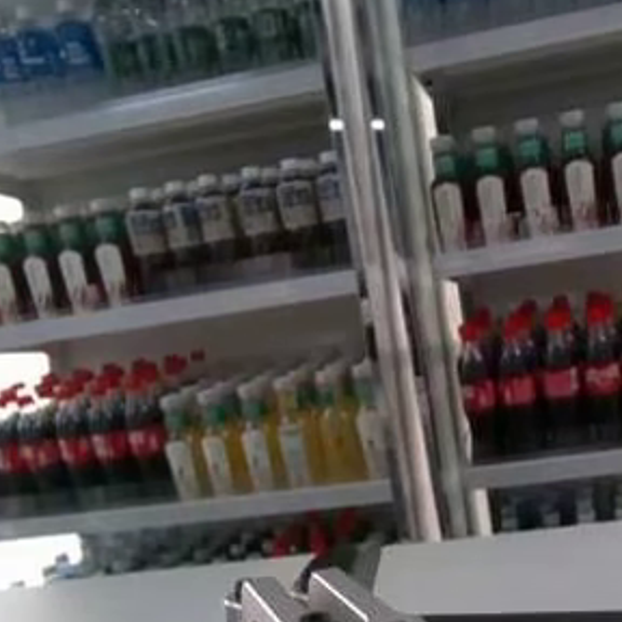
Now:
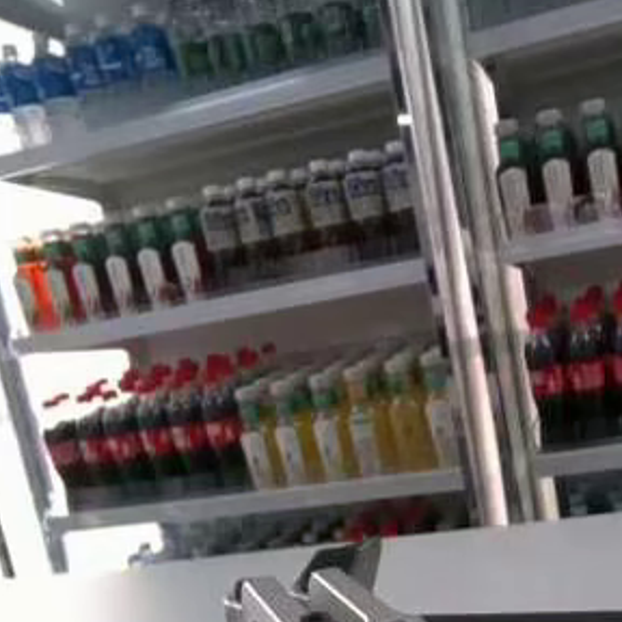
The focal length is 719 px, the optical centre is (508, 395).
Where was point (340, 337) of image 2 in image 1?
[272, 345]
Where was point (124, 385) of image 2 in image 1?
[41, 390]
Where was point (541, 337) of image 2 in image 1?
[473, 351]
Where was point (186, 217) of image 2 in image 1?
[112, 219]
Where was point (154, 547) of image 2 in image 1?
[72, 559]
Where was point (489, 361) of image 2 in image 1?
[420, 374]
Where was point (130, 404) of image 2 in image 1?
[48, 411]
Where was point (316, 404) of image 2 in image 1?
[244, 414]
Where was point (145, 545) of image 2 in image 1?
[63, 556]
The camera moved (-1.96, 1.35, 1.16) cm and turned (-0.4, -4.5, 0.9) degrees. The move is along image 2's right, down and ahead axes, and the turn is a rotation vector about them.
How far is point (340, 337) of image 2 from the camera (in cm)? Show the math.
Same point in image 1: (272, 345)
Lens distortion: small
Without the rotation = (272, 345) rotated by (0.4, 4.5, -0.9) degrees = (332, 344)
Shift in x = 332 - 340 = -8 px, too small to triangulate
Depth by eye ≈ 159.5 cm
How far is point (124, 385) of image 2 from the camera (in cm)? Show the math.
Same point in image 1: (41, 390)
Lens distortion: small
Without the rotation = (41, 390) rotated by (0.4, 4.5, -0.9) degrees = (117, 392)
Shift in x = 117 - 124 = -7 px, too small to triangulate
Depth by eye ≈ 142.9 cm
